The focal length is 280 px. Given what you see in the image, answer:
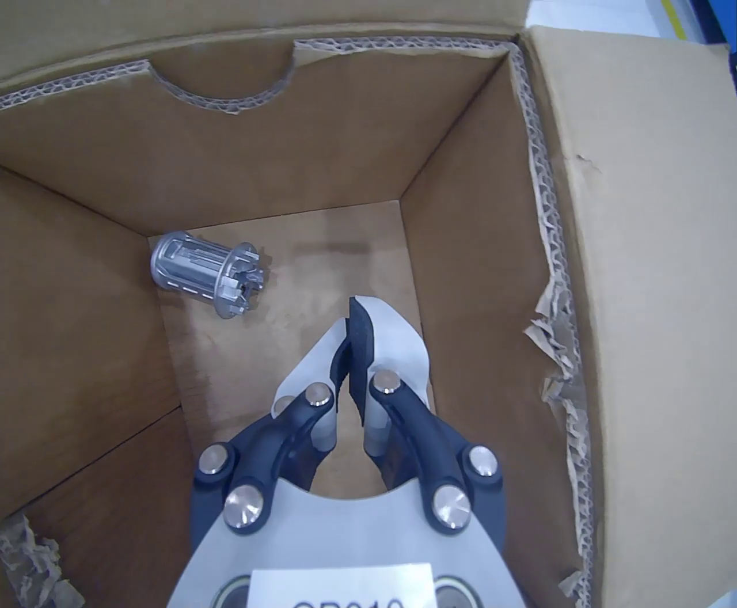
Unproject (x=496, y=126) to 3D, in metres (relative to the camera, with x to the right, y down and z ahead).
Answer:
(0.065, -0.086, 0.126)

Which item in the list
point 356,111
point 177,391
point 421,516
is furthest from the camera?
point 177,391

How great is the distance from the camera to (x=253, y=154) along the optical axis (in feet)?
0.493

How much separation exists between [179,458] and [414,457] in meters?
0.221

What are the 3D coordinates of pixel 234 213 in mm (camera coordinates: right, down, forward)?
(-100, -75, 220)

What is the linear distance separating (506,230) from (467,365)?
0.098 metres

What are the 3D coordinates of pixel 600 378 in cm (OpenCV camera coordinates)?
(9.6, 2.8, 10.7)

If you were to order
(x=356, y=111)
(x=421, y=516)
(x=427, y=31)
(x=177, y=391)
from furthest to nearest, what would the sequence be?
(x=177, y=391) > (x=356, y=111) > (x=427, y=31) > (x=421, y=516)

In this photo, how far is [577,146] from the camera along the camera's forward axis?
0.339ft

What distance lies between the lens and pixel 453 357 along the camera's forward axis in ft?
0.691

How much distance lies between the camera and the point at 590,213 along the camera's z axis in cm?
10.5

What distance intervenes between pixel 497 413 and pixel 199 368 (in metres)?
0.226

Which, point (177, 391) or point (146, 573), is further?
point (177, 391)

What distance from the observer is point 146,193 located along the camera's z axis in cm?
16.4

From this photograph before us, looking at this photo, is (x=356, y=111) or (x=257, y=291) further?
(x=257, y=291)

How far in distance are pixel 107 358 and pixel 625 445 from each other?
0.866ft

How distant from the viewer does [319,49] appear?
3.69 inches

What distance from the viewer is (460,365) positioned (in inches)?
7.96

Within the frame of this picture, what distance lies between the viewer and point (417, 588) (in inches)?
2.09

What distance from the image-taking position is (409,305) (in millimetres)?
258

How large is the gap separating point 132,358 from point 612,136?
0.941 ft

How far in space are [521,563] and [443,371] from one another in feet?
0.418

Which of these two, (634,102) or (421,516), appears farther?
(634,102)
